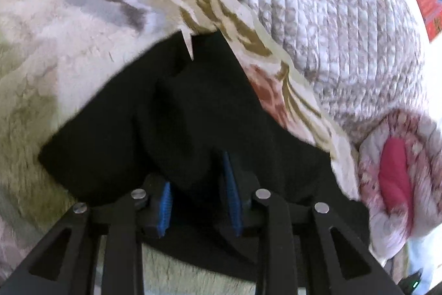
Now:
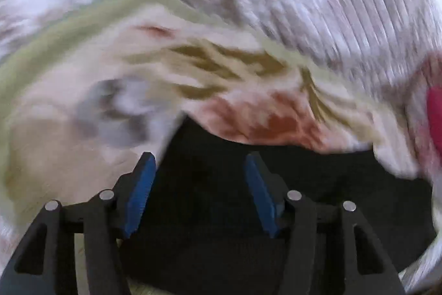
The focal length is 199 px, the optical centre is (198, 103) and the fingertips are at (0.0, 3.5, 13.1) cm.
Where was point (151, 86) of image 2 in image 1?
out of view
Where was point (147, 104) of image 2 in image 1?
[147, 4]
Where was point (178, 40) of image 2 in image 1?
out of view
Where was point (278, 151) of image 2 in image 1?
[249, 106]
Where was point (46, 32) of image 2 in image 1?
out of view
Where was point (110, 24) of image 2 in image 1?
out of view
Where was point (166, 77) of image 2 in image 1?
out of view
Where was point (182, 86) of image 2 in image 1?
[182, 8]
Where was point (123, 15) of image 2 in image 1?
out of view
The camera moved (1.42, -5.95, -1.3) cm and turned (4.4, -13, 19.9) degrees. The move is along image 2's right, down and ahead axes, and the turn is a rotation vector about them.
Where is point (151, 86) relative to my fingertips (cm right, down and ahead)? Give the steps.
Same point in image 1: out of view, so can't triangulate
Depth by eye ≈ 19.2 cm
Right of the camera = (x − centre x) × depth ÷ focal length = (151 − 198) × 19.2 ÷ 199 = -4.5 cm
Down from the camera = (y − centre y) × depth ÷ focal length = (86 − 103) × 19.2 ÷ 199 = -1.6 cm
Offset = (right, down, depth) − fingertips = (-4.5, -1.6, 19.2) − (0.0, 3.5, 13.1) = (-4.5, -5.1, 6.1) cm
Would the fingertips close on that exact spot? no
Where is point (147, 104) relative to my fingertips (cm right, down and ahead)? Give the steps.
Same point in image 1: (147, 4)
Lens distortion: too large to triangulate
Depth by eye ≈ 17.6 cm
Right of the camera ≈ -4.7 cm
Down from the camera ≈ 0.1 cm
Offset = (right, down, depth) − fingertips = (-4.7, 0.1, 17.6) − (0.0, 3.5, 13.1) = (-4.7, -3.4, 4.5) cm
Would the fingertips close on that exact spot? no
